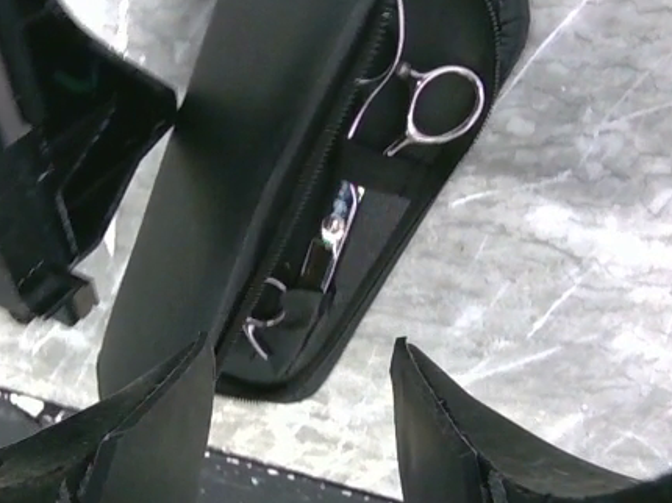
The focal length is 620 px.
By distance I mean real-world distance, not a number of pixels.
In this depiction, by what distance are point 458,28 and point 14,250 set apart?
0.162 metres

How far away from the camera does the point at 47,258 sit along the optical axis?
13.6 cm

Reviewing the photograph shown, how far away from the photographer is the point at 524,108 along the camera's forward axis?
0.744ft

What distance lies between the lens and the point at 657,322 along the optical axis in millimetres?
258

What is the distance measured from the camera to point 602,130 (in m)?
0.226

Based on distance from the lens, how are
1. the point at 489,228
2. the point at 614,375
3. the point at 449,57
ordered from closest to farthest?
the point at 449,57
the point at 489,228
the point at 614,375

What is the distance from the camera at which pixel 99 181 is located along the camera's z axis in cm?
18.1

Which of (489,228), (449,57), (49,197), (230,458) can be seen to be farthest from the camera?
(230,458)

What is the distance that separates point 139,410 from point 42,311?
0.050 meters

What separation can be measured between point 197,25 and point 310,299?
11.8 cm

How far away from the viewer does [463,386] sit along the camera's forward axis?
0.285 metres

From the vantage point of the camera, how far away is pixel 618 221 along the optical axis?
24.1 cm

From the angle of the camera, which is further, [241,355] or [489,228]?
[241,355]

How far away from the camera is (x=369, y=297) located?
0.270m

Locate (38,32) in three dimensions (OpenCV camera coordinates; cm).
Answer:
(-6.7, -4.9, 13.8)

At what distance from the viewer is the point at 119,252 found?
0.911 feet

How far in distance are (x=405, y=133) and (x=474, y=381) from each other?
121 mm

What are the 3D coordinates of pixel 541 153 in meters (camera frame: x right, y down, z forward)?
(0.077, -0.036, 0.233)

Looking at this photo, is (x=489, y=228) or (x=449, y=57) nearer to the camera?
(x=449, y=57)

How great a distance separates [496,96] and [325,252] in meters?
0.091

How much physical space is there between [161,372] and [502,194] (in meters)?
0.165

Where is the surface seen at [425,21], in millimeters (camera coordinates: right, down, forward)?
(31, -80, 216)
